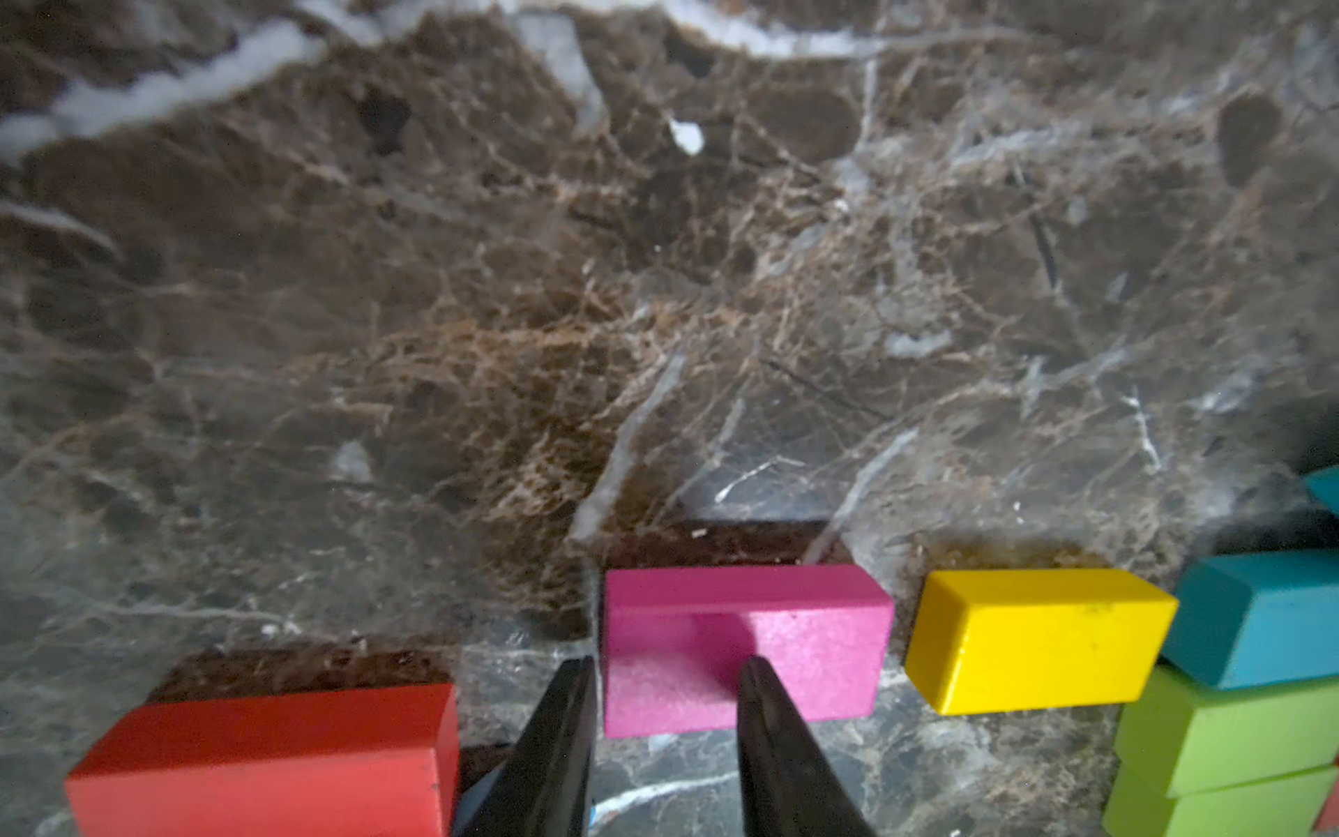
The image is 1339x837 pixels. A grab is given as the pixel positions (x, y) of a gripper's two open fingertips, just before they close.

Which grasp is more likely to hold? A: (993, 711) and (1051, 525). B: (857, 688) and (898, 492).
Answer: A

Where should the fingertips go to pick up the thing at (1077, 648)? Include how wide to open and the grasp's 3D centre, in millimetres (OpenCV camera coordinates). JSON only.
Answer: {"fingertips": [[998, 501], [1024, 727]], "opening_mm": 71, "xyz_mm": [90, 50, 120]}

